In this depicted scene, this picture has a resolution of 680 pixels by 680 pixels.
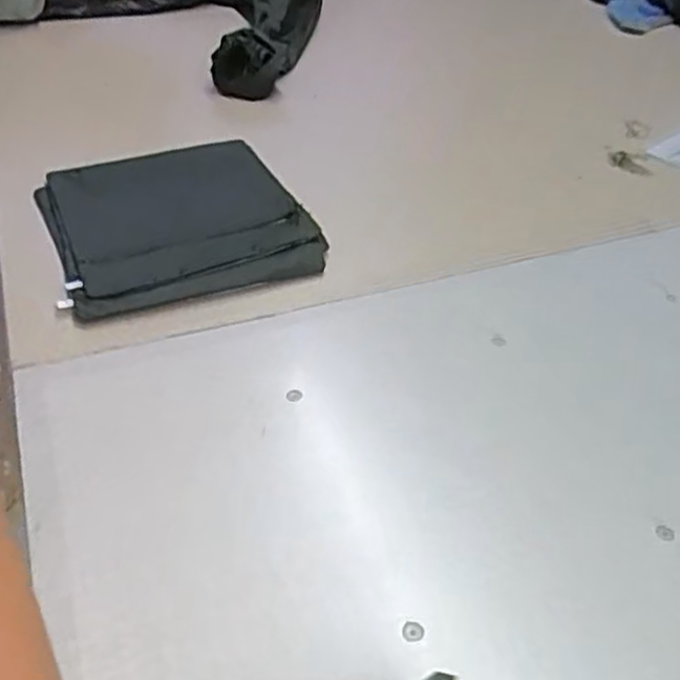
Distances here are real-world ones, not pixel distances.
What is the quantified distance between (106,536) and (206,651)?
0.126m

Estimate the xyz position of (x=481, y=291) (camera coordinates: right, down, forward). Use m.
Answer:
(0.153, -0.053, 0.787)

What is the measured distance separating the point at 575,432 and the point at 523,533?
121 mm

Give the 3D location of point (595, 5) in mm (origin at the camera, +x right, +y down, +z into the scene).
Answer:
(593, -776, 1680)

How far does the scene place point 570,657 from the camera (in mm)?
489

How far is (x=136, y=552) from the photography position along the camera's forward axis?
53.8 cm

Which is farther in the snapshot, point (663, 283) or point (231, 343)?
point (663, 283)

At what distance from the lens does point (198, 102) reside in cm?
114.3

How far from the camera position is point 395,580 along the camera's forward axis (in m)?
0.525

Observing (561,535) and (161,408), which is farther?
(161,408)

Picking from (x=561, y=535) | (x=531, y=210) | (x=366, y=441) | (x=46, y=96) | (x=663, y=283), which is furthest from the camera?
(x=46, y=96)

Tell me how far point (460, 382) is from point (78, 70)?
37.92 inches

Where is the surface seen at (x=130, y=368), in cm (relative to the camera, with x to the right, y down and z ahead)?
(-19.8, 2.7, 68.3)

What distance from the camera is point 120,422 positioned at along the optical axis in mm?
635

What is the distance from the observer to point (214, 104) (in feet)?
3.754

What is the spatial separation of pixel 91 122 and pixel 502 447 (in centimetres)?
99.2

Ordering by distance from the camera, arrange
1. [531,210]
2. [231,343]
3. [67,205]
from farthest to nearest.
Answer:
1. [531,210]
2. [67,205]
3. [231,343]

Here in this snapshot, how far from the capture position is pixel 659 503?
1.917 ft

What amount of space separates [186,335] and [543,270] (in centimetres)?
40.5

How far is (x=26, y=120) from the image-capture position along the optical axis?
4.323 feet

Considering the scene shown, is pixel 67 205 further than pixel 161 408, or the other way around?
pixel 67 205

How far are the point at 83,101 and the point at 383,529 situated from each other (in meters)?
1.031

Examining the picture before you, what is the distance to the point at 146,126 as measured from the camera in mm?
1226
